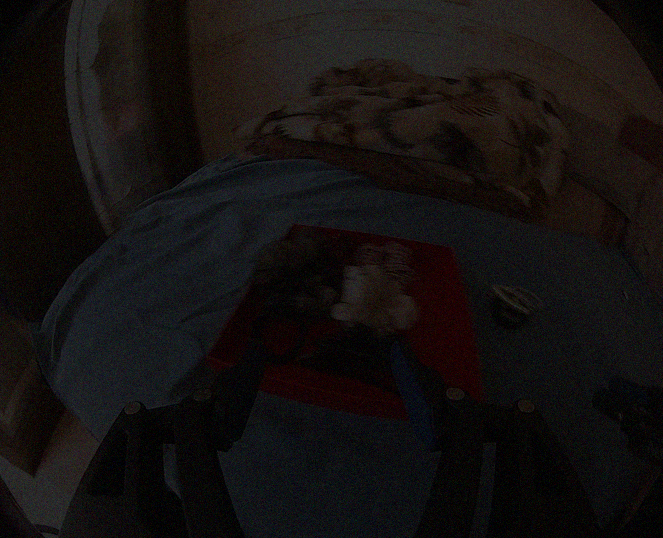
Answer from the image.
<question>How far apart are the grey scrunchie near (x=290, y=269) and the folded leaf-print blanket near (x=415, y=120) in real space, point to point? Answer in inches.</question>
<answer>18.8 inches</answer>
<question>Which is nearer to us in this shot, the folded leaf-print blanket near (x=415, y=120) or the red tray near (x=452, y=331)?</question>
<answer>the red tray</answer>
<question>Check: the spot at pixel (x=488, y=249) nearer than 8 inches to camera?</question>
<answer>no</answer>
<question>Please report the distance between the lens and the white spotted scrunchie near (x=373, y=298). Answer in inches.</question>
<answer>9.3 inches</answer>
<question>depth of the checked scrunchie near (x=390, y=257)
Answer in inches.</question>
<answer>12.3 inches</answer>
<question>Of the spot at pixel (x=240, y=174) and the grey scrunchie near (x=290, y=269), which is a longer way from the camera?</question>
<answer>the spot at pixel (x=240, y=174)</answer>
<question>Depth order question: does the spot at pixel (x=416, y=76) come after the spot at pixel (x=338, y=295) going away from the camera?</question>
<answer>yes</answer>
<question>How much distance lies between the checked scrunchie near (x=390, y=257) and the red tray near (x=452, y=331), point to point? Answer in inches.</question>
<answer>4.7 inches</answer>
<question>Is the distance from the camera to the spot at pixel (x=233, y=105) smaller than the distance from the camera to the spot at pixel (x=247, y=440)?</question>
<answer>no</answer>
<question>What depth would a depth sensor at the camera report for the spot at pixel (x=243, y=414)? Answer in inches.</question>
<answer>3.2 inches</answer>
